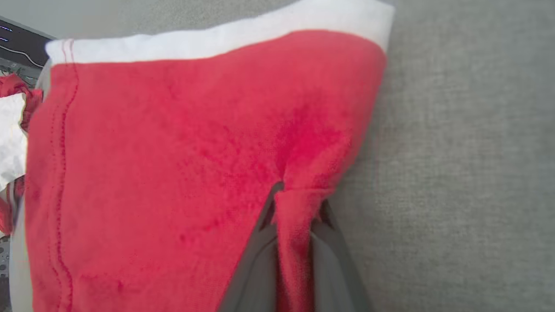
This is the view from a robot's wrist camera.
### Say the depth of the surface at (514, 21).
0.086 m

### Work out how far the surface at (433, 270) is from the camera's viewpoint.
0.086 m

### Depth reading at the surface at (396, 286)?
0.092 m

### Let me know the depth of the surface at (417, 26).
0.106 m

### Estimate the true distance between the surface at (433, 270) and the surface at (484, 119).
0.054 m

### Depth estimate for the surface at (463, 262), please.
0.081 m

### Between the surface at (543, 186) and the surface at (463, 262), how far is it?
0.033 m

